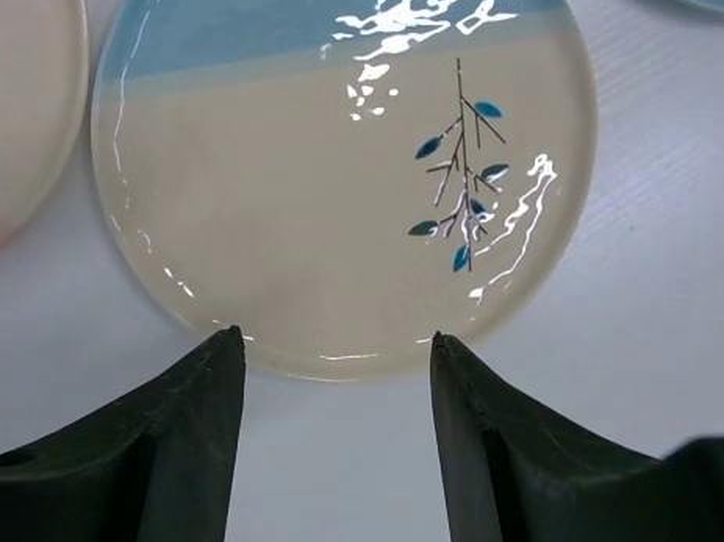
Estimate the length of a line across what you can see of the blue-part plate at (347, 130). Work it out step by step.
Real size: about 21.2 cm
Edges: (93, 138), (594, 138)
Size in the image = 594 - 93 = 501 px
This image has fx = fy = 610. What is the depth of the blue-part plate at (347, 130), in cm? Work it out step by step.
Distance from the camera = focal length * real size / size in the image = 610 * 21.2 / 501 = 25.8 cm
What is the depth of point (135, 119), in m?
0.242
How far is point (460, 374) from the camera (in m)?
0.112
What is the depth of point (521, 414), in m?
0.093
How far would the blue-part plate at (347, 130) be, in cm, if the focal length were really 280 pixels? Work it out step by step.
Distance from the camera = focal length * real size / size in the image = 280 * 21.2 / 501 = 11.8 cm
